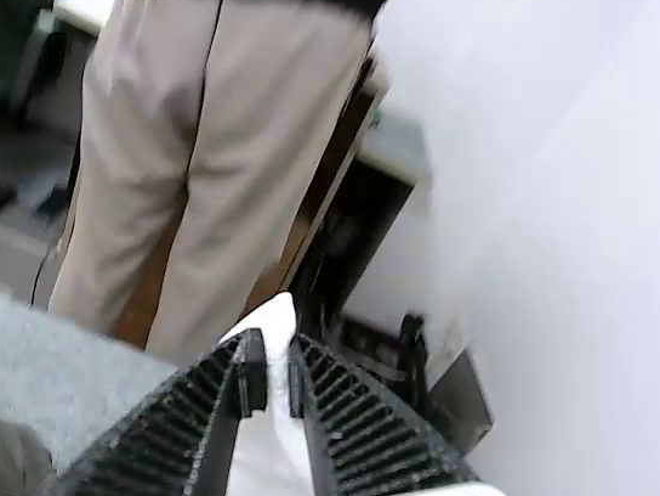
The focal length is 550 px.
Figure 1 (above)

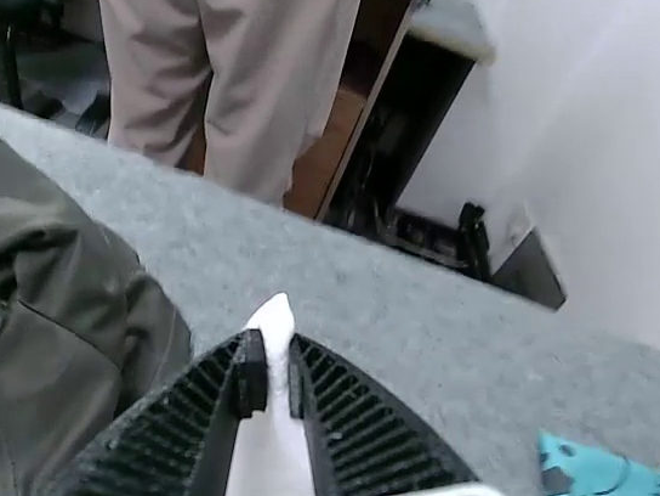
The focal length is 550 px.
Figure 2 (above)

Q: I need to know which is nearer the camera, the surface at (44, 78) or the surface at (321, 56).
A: the surface at (321, 56)
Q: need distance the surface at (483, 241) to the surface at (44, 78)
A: 138 centimetres
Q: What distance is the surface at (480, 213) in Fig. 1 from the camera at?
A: 147 centimetres
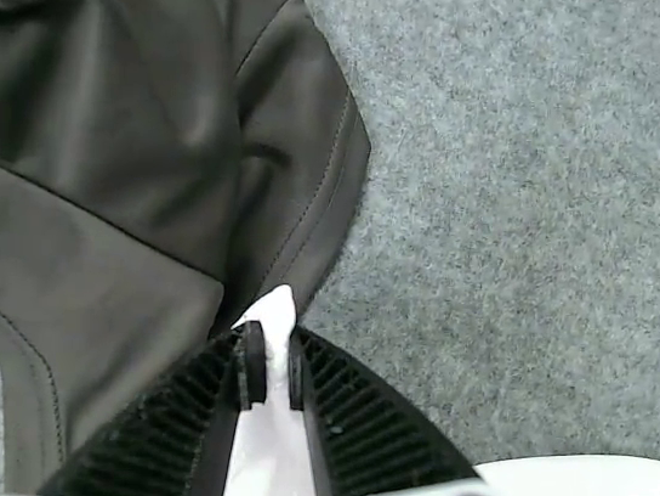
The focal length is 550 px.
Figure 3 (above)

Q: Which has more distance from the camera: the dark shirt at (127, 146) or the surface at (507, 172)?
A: the surface at (507, 172)
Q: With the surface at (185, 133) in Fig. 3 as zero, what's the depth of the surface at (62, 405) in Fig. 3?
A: 4 centimetres
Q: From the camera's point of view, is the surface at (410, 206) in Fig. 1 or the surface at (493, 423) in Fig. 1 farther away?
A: the surface at (410, 206) in Fig. 1
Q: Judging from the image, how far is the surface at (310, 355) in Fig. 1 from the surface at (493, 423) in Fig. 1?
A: 131 centimetres
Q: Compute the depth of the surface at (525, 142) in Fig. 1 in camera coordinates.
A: 138 centimetres
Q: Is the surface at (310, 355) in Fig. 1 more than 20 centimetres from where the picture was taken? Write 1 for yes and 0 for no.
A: 0
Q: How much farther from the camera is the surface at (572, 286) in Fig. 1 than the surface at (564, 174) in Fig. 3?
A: 95 centimetres
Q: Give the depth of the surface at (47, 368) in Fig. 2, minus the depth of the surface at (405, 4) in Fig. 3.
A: 5 centimetres
